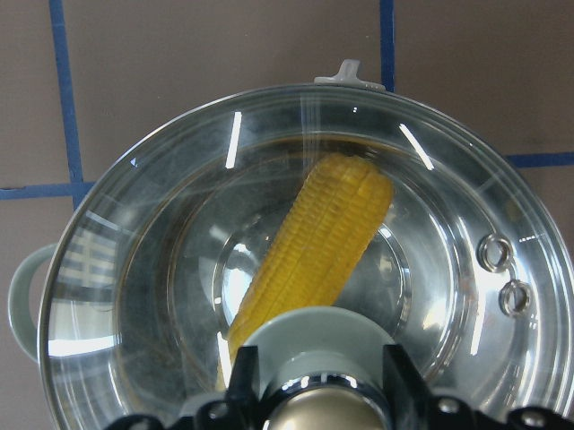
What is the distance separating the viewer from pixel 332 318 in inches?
6.04

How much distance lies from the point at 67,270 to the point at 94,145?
16.3 centimetres

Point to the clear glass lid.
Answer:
(161, 223)

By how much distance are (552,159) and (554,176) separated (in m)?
0.014

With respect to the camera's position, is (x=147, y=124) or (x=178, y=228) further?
(x=147, y=124)

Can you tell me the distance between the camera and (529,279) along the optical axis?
0.658 feet

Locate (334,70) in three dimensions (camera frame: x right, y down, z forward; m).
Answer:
(0.030, -0.104, 0.304)

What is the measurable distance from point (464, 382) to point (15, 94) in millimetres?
370

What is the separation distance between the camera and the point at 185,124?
17.8 centimetres

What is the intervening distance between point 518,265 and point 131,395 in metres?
0.207

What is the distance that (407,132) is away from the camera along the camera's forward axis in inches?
7.58

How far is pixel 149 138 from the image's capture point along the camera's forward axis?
172 mm

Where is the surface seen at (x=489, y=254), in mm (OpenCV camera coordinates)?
(106, 23, 222)

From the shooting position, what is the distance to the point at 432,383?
27.0 centimetres

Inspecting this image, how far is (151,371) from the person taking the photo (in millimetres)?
229

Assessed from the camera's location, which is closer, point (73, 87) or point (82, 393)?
point (82, 393)

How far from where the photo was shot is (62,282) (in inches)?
7.14

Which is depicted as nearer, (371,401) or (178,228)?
(371,401)
